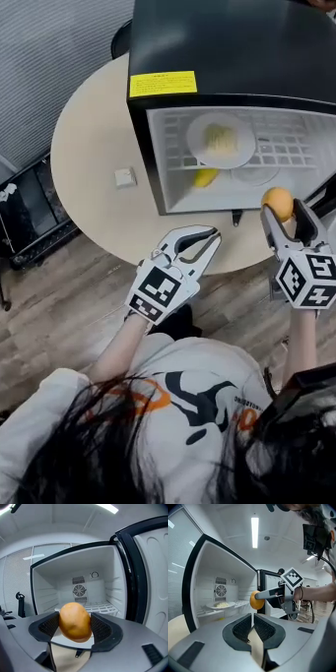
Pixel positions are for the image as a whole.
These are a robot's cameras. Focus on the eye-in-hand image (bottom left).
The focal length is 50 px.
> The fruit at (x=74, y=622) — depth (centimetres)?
around 7.4 centimetres
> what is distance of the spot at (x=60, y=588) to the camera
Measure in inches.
around 15.2 inches
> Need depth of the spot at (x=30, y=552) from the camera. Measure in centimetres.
around 80.9 centimetres
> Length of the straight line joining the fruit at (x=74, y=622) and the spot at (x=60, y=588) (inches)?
around 14.1 inches
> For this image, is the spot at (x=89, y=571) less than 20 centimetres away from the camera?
nope
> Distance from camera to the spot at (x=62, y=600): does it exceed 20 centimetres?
yep
